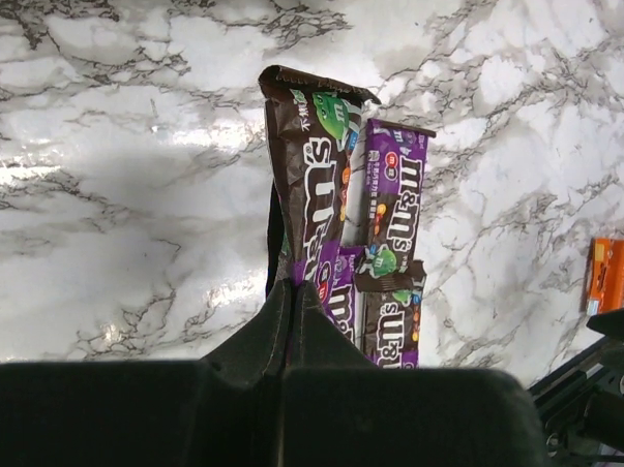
Depth reading at the point at 7,435? Give it in cm. 3.0 centimetres
how far the point at 7,435 from the point at 544,83
Give it in cm. 49.2 centimetres
Please determine how far apart the point at 501,204 and the point at 6,55 are. Give it in cm. 39.0 centimetres
Quick check: how far is the point at 212,317 from the point at 300,83? Give it in cm. 16.7 centimetres
Determine whether the point at 501,204 is positioned at a distance of less than 56 centimetres from the camera. Reply YES or NO. YES
What is the distance between the camera and the point at 300,83? Give it in cm. 13.8 centimetres
Which sits in front relative to the camera, the point at 544,83 or the point at 212,317? the point at 212,317
